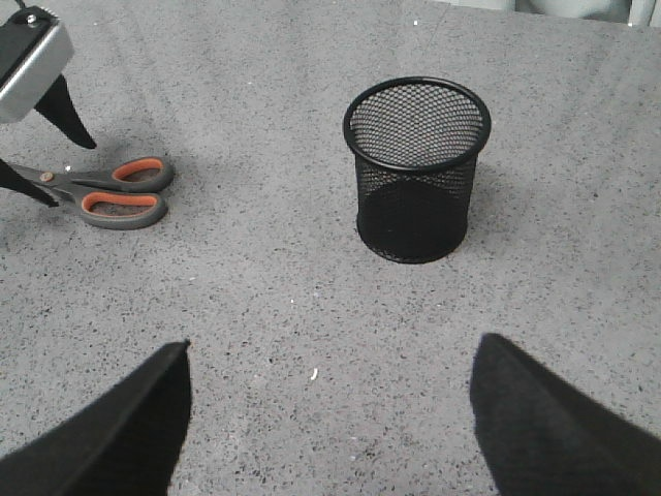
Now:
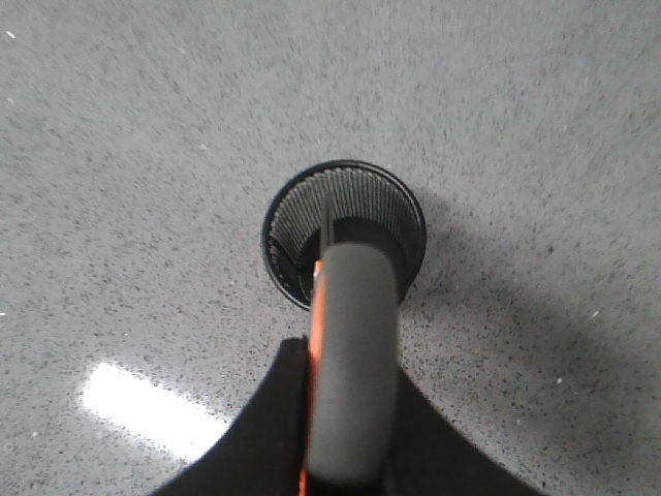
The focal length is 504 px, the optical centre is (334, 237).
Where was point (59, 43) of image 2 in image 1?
[152, 81]
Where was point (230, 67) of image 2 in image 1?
[296, 90]
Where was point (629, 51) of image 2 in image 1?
[631, 68]
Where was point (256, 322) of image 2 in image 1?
[323, 259]
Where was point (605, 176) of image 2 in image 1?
[634, 143]
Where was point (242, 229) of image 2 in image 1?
[307, 192]
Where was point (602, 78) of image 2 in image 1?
[613, 84]
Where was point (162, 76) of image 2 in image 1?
[239, 97]
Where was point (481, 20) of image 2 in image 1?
[503, 56]
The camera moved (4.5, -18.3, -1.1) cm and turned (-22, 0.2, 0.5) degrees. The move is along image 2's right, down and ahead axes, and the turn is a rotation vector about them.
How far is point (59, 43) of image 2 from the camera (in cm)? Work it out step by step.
Match in image 1: (152, 81)
Lens distortion: small
With the camera's turn undone = (152, 81) rotated by (22, -0.2, -0.5) degrees = (105, -172)
Disparity in y = -172 - 43 = -215 px
Pixels from centre = -172 - 237 = -409 px
Depth = (focal length * move down - pixels from centre * move ahead) / disparity = (504 * (-18.3) - (-409) * (-1.1)) / (-215) = (-9223.2 - 449.9) / (-215) = -9673.1 / (-215) = 45.0 cm
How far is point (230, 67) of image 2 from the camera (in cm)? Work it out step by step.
Match in image 1: (296, 90)
Lens distortion: small
With the camera's turn undone = (296, 90) rotated by (22, -0.2, -0.5) degrees = (283, -160)
Disparity in y = -160 - 67 = -227 px
Pixels from centre = -160 - 237 = -397 px
Depth = (focal length * move down - pixels from centre * move ahead) / disparity = (504 * (-18.3) - (-397) * (-1.1)) / (-227) = (-9223.2 - 436.7) / (-227) = -9659.9 / (-227) = 42.6 cm
